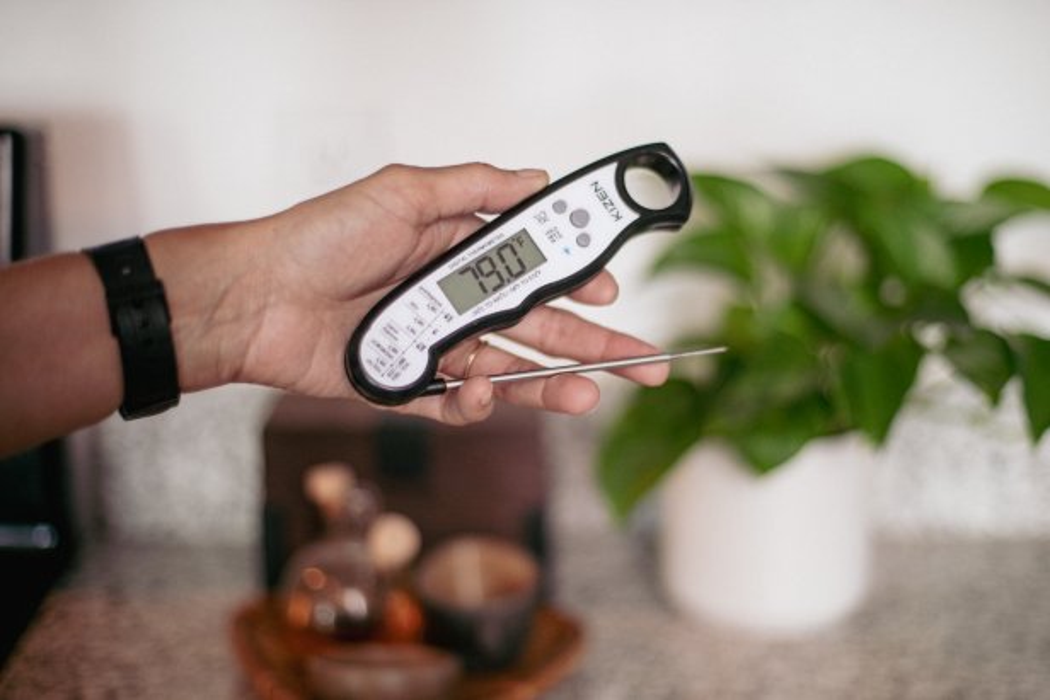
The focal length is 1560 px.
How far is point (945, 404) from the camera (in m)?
0.84
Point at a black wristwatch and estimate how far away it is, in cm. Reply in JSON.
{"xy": [138, 327], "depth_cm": 57.0}
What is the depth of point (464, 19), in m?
0.79
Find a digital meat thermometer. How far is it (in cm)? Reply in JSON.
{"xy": [508, 269], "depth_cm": 59.8}
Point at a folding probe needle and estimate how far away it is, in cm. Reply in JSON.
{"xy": [570, 370], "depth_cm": 59.6}
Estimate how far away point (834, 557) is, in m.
0.76
